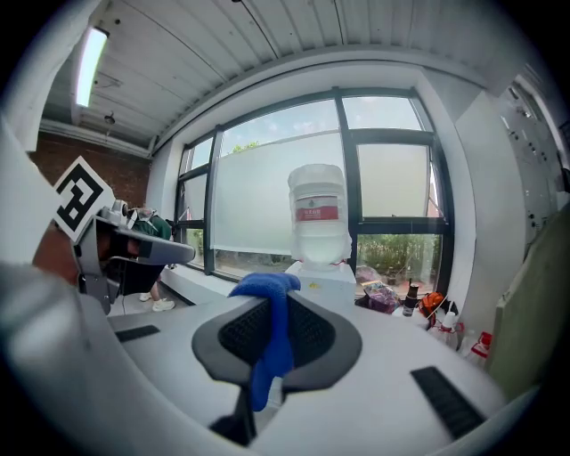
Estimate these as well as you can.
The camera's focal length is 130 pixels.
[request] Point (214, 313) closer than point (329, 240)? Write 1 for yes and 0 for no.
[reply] 1
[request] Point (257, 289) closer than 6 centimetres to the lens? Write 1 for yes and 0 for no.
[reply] 0
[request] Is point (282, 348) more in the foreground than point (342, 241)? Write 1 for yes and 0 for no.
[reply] 1
